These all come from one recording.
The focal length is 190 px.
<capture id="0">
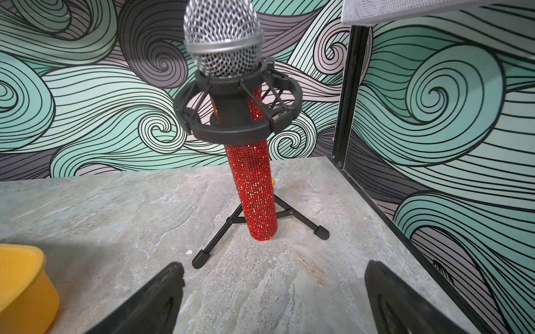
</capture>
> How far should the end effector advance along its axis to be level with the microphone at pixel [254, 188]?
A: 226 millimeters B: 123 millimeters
B
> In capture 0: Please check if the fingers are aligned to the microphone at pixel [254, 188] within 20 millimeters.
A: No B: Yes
A
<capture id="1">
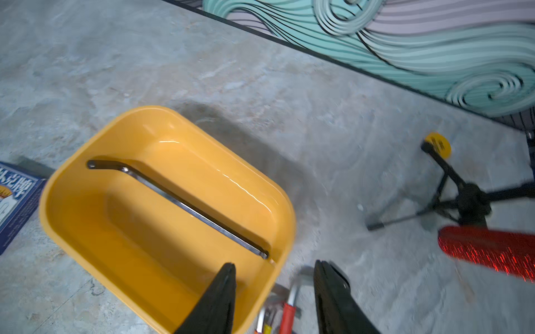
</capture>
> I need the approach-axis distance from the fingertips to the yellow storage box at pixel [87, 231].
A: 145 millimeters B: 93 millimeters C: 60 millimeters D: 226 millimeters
B
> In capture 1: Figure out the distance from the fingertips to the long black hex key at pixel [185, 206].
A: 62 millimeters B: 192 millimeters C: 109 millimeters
B
